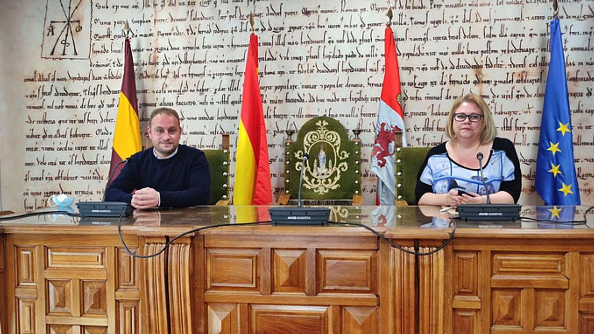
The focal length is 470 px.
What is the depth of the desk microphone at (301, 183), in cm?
190.4
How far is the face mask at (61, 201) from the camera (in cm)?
246.7
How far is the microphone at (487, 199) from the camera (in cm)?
197.5
